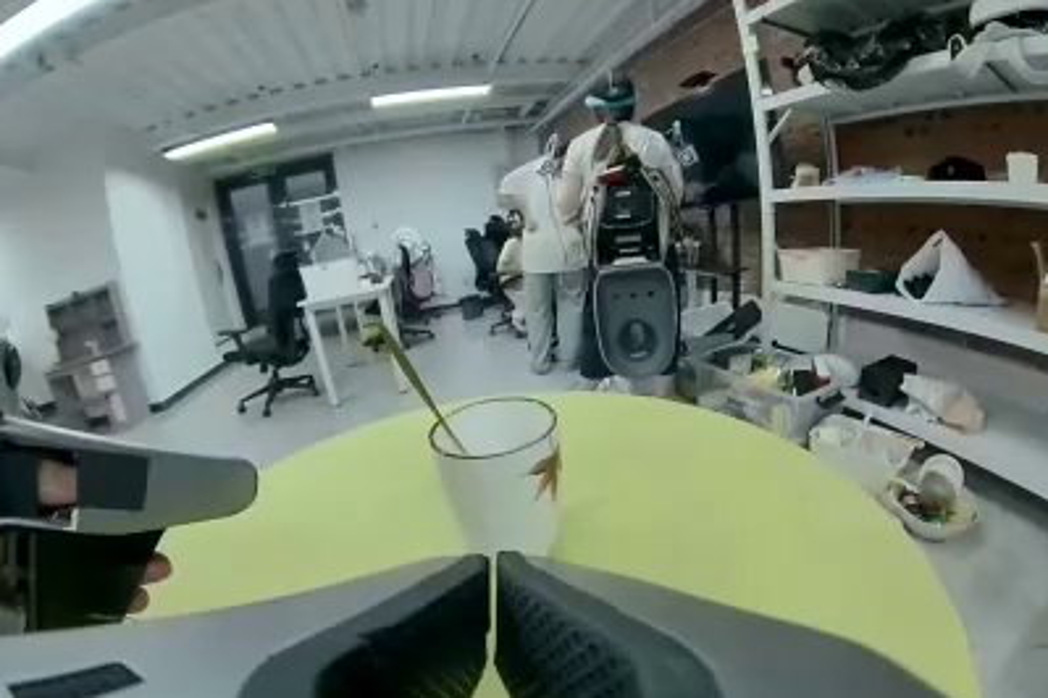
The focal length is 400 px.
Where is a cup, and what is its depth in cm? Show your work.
Pixel: (502, 481)
Endpoints: (442, 484), (557, 471)
Size in the image = √((557 − 442)² + (484 − 471)²) = 116 px
True size ≈ 7.1 cm
Depth = focal length × true size ÷ size in the image = 400 × 7.1 ÷ 116 = 24.5 cm
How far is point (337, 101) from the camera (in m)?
4.043
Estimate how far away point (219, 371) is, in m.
4.986
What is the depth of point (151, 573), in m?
0.134
